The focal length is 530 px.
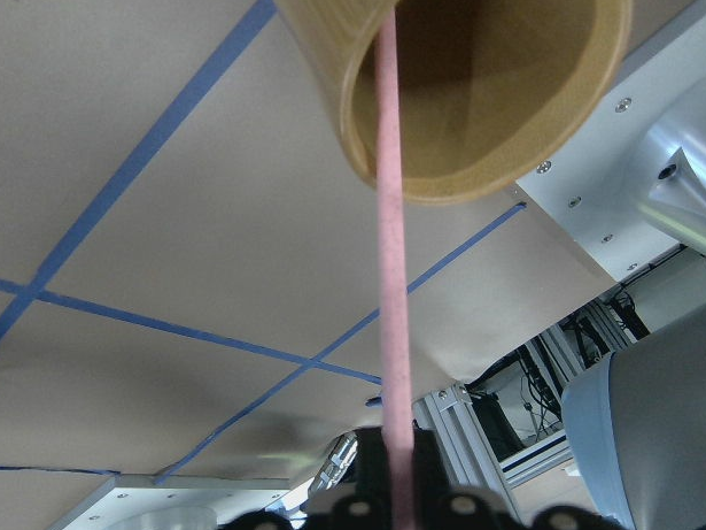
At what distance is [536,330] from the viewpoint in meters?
0.60

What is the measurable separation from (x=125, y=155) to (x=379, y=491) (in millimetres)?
222

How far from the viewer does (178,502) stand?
0.64m

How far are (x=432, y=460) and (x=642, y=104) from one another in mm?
314

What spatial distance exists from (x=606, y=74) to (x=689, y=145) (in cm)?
24.8

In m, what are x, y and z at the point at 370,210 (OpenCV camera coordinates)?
(0.012, -0.037, 0.362)

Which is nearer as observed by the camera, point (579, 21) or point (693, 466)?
point (579, 21)

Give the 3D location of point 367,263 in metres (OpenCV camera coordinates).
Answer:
(0.011, -0.001, 0.408)

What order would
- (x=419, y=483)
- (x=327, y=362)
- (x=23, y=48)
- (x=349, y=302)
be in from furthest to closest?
1. (x=327, y=362)
2. (x=349, y=302)
3. (x=23, y=48)
4. (x=419, y=483)

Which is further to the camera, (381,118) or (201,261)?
(201,261)

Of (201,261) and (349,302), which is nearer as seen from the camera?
(201,261)

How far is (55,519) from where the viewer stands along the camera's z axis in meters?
0.60

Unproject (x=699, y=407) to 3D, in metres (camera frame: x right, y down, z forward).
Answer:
(0.195, 0.080, 0.297)

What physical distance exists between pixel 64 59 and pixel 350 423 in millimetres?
516

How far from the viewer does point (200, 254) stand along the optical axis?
345mm

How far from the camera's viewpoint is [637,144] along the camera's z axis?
1.245ft

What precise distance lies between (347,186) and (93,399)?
11.00 inches

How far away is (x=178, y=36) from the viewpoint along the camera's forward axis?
0.24 metres

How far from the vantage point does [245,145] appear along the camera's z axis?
0.952 ft

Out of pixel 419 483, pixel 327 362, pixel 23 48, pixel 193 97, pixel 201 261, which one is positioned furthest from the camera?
pixel 327 362

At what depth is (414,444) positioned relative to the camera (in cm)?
14.4

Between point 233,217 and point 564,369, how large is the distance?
1.12 m

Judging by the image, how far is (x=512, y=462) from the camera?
118.6 cm
